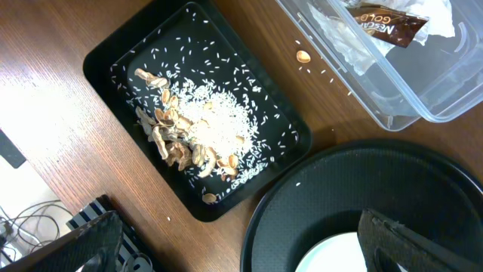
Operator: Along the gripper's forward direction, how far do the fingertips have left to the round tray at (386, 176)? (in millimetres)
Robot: Along the gripper's pointing direction, the round tray at (386, 176) lies ahead of the fingertips by 215 millimetres.
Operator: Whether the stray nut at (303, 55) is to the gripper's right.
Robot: yes
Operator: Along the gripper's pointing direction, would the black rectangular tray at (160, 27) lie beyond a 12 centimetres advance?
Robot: yes
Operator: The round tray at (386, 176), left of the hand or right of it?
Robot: The lateral correction needed for the round tray at (386, 176) is to the right.
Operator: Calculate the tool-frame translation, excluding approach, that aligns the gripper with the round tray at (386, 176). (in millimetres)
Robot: The in-plane displacement from the gripper axis to the round tray at (386, 176) amounts to 205 millimetres to the right and 130 millimetres down.
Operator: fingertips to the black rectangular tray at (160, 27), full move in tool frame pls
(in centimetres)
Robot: The hand-frame displacement from the fingertips to the black rectangular tray at (160, 27) is 11.6 centimetres to the left, 5.9 centimetres up and 30.6 centimetres forward.
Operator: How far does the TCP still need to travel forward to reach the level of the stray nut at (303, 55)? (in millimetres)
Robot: The forward distance from the fingertips along the gripper's pointing direction to the stray nut at (303, 55) is 287 millimetres.
